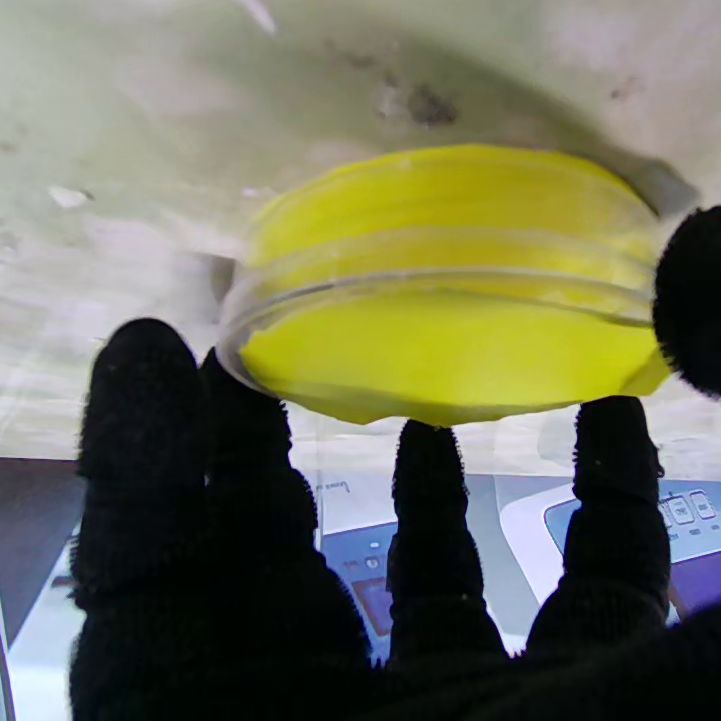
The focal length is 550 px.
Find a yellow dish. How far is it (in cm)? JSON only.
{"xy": [446, 285], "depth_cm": 7.4}
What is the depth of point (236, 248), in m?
0.10
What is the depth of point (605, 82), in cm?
6.8
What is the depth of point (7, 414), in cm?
20.2
